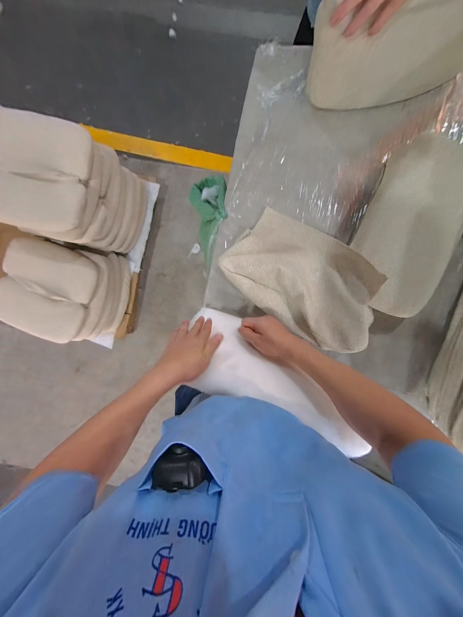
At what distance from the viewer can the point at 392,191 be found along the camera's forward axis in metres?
0.52

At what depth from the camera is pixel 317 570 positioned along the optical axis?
0.14 metres

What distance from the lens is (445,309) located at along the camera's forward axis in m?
0.56

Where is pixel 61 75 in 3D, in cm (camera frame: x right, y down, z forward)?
(-115.6, -158.2, 140.9)

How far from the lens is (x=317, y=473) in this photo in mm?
228

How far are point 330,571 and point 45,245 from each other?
4.598ft

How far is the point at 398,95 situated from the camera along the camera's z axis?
0.55m

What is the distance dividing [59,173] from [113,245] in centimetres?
35.4

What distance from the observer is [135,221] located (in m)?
1.19

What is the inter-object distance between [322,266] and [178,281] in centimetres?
102.6

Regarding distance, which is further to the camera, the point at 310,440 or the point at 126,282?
the point at 126,282

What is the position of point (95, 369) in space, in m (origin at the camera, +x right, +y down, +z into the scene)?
(-0.902, 0.402, 1.373)

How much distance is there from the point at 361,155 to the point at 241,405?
72.0cm

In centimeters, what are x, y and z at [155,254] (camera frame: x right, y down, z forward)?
(-50.4, -36.1, 138.1)

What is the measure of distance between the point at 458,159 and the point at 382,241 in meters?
0.27

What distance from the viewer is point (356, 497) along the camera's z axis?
199 mm

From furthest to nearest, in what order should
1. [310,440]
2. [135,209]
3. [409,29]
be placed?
1. [135,209]
2. [409,29]
3. [310,440]

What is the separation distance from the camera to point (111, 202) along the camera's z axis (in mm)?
1009

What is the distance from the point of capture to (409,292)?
1.645 feet

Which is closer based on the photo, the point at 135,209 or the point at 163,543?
the point at 163,543

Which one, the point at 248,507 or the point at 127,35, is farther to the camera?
the point at 127,35

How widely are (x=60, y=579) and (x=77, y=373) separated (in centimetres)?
155.9

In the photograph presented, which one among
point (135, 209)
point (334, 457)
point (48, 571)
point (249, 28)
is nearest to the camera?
point (48, 571)
